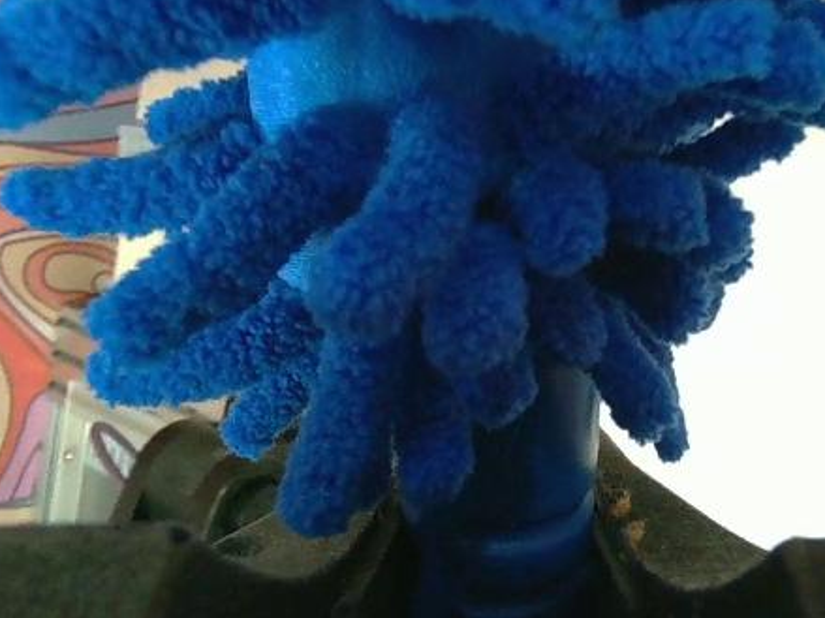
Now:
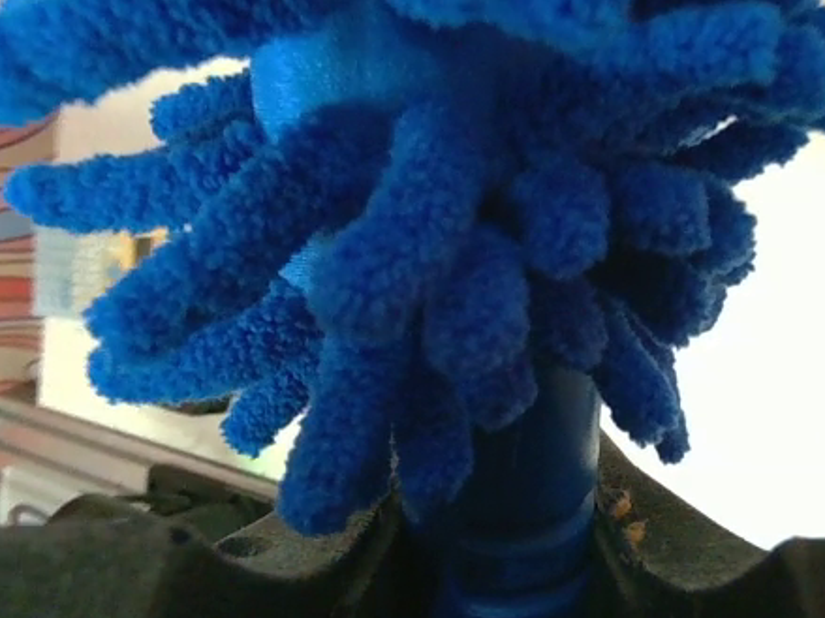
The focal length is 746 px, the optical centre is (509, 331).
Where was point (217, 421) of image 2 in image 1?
hidden
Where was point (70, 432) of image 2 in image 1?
hidden
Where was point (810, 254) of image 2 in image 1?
out of view
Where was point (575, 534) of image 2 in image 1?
on the gripper
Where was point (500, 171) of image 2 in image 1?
moved
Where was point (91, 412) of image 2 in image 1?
hidden
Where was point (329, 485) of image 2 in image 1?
on the gripper
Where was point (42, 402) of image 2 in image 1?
hidden
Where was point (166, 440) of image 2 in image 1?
hidden
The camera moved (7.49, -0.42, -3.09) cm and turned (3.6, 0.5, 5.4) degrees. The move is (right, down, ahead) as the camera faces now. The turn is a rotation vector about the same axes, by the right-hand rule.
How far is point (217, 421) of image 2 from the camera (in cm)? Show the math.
Match in image 1: hidden, so can't triangulate
Depth by eye ≈ 56.9 cm
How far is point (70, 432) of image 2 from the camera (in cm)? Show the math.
Match in image 1: hidden, so can't triangulate
Depth by eye ≈ 64.2 cm
